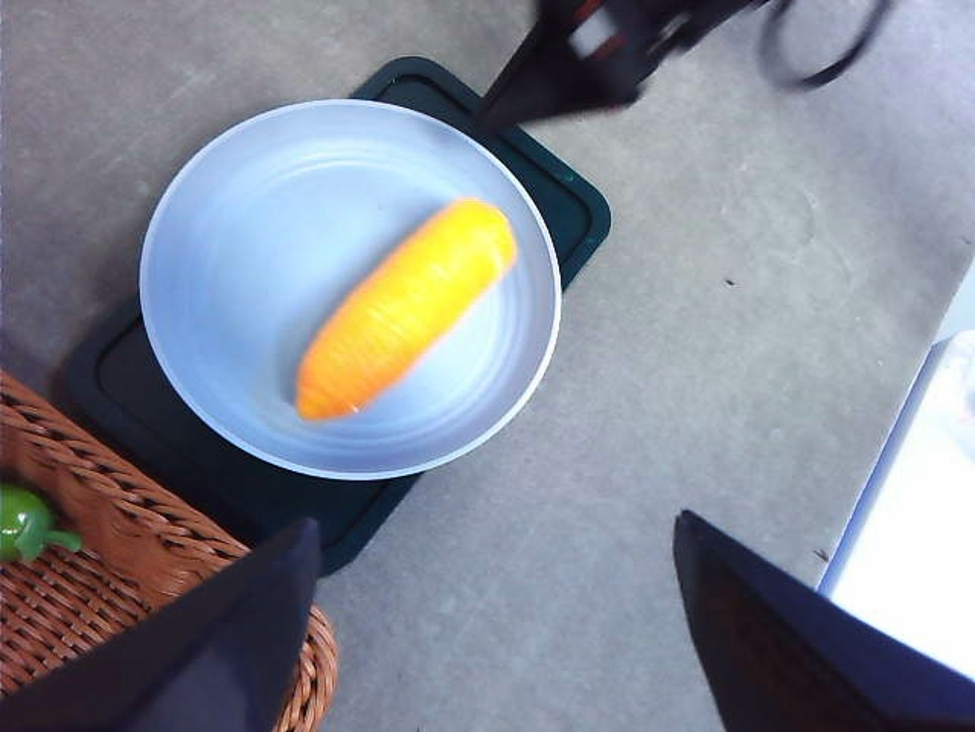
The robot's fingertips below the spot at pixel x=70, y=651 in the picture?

no

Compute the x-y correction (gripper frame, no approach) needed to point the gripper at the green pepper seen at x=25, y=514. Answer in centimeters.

left: 18.8 cm, down: 7.9 cm

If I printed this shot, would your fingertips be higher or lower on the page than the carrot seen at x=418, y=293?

lower

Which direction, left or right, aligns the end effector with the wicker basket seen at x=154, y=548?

left

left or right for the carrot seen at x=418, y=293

left

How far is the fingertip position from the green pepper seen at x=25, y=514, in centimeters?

24.2 cm

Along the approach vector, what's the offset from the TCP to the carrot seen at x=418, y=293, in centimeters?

22.5 cm

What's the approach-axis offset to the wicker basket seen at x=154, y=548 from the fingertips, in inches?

5.1 in

